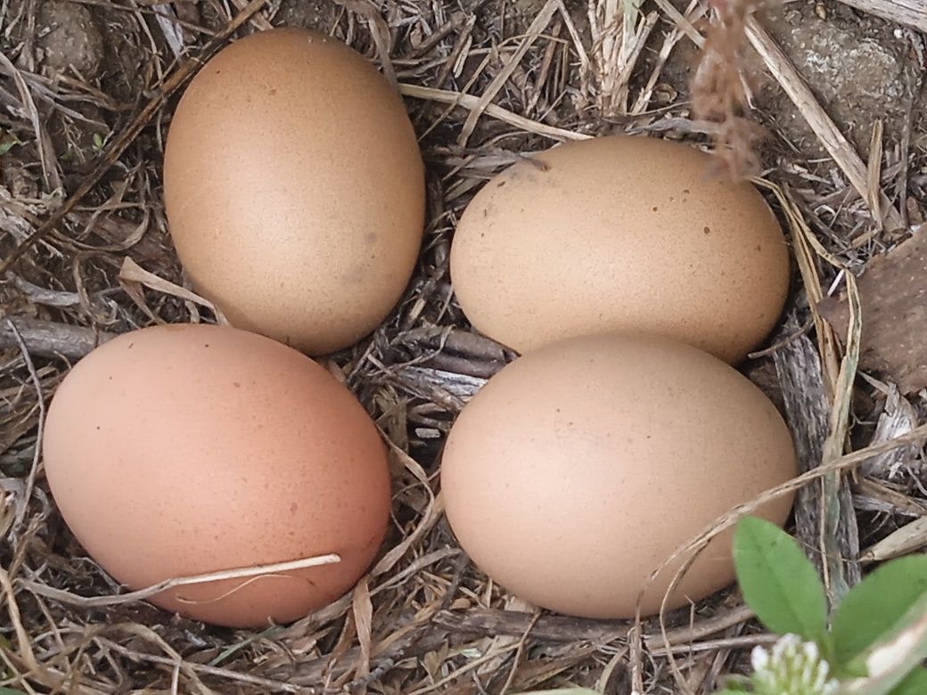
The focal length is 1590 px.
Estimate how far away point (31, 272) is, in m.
0.30
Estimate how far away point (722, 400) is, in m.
0.26
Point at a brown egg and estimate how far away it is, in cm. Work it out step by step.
Pixel: (608, 471)
Edges: (447, 511), (786, 430)
Size in the image = sqrt((786 - 447)^2 + (511 - 430)^2) = 349 px
Real size: about 5.6 cm
Depth = focal length * real size / size in the image = 1590 * 5.6 / 349 = 25.5 cm
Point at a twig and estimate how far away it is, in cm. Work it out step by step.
Pixel: (176, 581)
Edges: (20, 584), (340, 559)
Size in the image = sqrt((340 - 20)^2 + (584 - 559)^2) = 321 px
Real size: about 5.3 cm
Depth = focal length * real size / size in the image = 1590 * 5.3 / 321 = 26.3 cm
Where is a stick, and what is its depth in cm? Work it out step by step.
Pixel: (819, 118)
Edges: (749, 20), (898, 228)
Size in the image = sqrt((898 - 749)^2 + (228 - 20)^2) = 256 px
Real size: about 4.7 cm
Depth = focal length * real size / size in the image = 1590 * 4.7 / 256 = 29.2 cm
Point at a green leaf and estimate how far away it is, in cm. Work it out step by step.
Pixel: (779, 580)
Edges: (742, 519), (821, 644)
Size in the image = sqrt((821 - 742)^2 + (644 - 519)^2) = 148 px
Real size: about 2.0 cm
Depth = focal length * real size / size in the image = 1590 * 2.0 / 148 = 21.5 cm
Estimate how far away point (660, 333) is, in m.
0.28
